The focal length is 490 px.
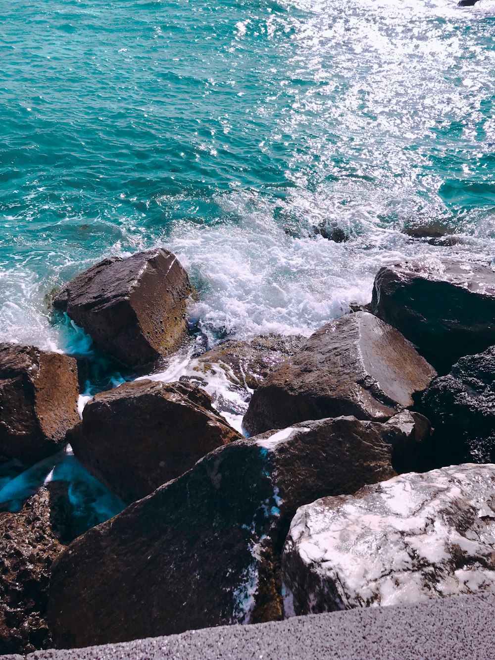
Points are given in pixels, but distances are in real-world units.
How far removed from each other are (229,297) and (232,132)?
23.3ft

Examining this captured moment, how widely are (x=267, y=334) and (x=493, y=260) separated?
4.34m

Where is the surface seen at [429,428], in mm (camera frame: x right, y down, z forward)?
(1464, 787, 3910)

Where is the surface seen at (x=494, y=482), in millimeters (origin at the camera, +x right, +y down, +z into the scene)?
(1383, 857, 2730)

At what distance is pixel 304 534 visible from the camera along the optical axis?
2.33 metres

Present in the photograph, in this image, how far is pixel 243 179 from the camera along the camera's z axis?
10922 mm

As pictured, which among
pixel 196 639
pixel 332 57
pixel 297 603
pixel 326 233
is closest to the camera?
pixel 196 639

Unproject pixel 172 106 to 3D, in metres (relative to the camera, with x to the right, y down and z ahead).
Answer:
(-2.17, -6.42, 14.01)

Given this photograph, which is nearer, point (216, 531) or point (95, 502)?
point (216, 531)

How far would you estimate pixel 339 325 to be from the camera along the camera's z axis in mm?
5016

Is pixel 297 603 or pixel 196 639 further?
pixel 297 603

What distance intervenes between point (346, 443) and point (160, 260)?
4285 mm

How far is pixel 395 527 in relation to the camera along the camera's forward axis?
7.63 feet

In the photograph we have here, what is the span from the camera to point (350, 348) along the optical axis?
444 centimetres

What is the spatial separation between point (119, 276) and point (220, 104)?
978 cm

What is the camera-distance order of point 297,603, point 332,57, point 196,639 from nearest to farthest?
1. point 196,639
2. point 297,603
3. point 332,57

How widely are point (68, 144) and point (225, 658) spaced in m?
12.6

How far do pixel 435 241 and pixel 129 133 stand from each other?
8.26 m

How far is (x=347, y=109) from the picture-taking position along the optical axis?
13.8 metres

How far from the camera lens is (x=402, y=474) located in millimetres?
3131

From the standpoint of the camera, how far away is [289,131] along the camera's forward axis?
42.1 feet

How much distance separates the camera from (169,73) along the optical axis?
16031mm
